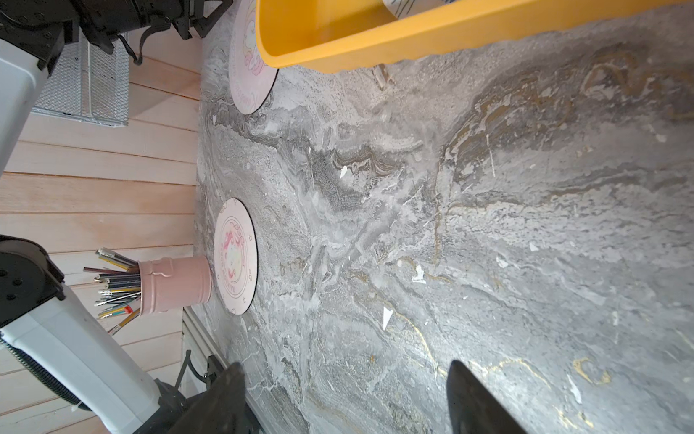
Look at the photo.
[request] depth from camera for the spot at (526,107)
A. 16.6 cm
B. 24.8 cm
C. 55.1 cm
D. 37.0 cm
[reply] A
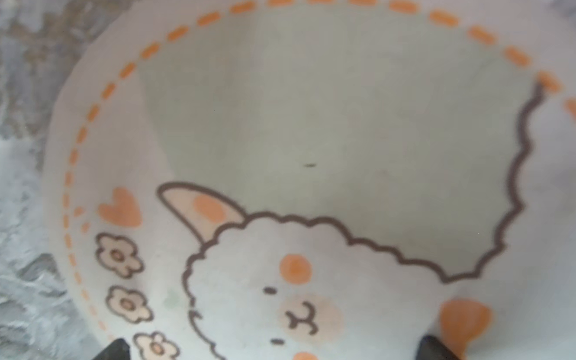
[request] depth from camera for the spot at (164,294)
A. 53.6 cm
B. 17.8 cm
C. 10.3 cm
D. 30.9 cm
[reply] C
